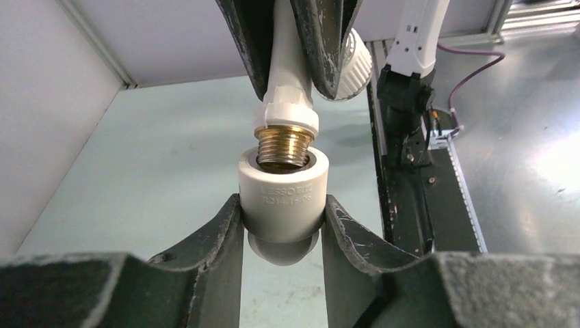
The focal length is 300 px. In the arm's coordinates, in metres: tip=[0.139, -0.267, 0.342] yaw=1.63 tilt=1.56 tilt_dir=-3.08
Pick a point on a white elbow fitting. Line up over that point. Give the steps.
White elbow fitting: pixel (282, 198)
Where the gripper would land: (287, 199)
Offset right in the picture ≈ 0.006 m
Offset up in the picture ≈ -0.019 m
Picture right, in the arm's axes = (cos(yaw), sin(yaw)) = (cos(1.63), sin(1.63)) = (-0.059, 0.998)
Picture up, in the arm's axes = (-sin(yaw), cos(yaw)) = (-0.998, -0.059)
Move = offset right · picture right + offset up · picture up = 0.006 · (-0.059, 0.998) + (-0.019) · (-0.998, -0.059) = (0.019, 0.007) m
New position = tip + move = (0.139, -0.267) + (0.019, 0.007) = (0.158, -0.260) m
Distance to move = √(0.019² + 0.007²) = 0.02025 m
Lined up before moving (within 0.02 m)? 0.02025 ≥ 0.02, so no
